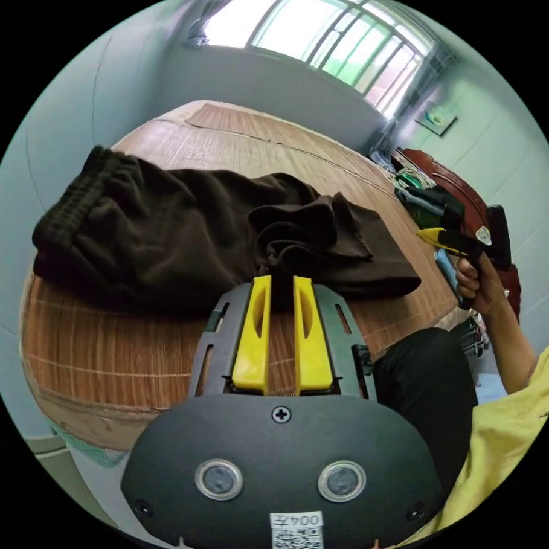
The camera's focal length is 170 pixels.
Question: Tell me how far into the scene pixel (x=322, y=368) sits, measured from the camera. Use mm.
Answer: It's about 64 millimetres away.

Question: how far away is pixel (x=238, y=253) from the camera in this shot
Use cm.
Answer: Somewhere near 24.0 centimetres.

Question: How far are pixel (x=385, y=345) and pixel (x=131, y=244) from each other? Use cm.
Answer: It comes to 42.3 centimetres.

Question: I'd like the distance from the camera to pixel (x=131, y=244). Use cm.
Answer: Pixel (x=131, y=244) sits about 15.5 centimetres away.

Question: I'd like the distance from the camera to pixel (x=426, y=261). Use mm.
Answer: I'd say 611 millimetres.

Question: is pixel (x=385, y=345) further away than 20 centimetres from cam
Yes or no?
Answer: yes

